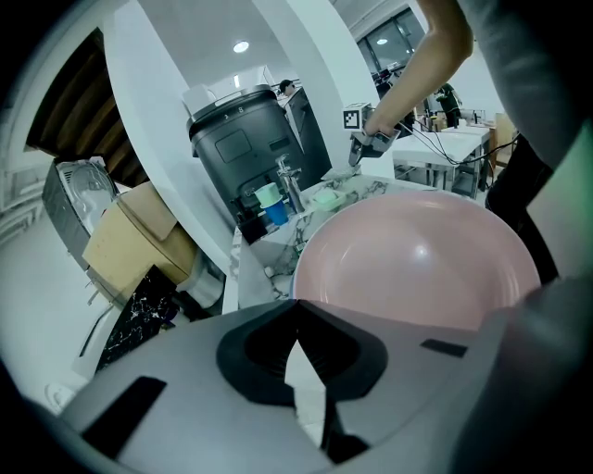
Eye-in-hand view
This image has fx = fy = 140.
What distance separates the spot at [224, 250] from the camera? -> Approximately 77.3 cm.
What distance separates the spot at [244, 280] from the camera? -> Approximately 24.9 cm.
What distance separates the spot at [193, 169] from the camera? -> Approximately 79.9 cm.
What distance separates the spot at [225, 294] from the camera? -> Approximately 20.8 cm.
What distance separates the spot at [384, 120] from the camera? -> Approximately 26.5 cm.
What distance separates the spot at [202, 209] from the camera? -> Approximately 72.7 cm.
